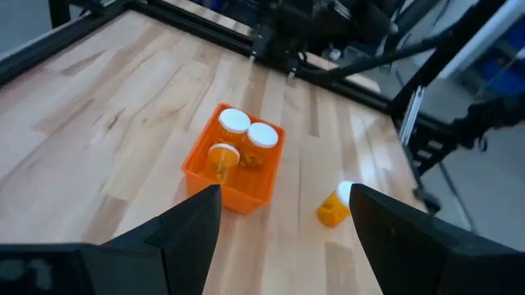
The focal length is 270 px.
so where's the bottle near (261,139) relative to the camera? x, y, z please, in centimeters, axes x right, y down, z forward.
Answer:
(-0.4, -1.4, 37.5)
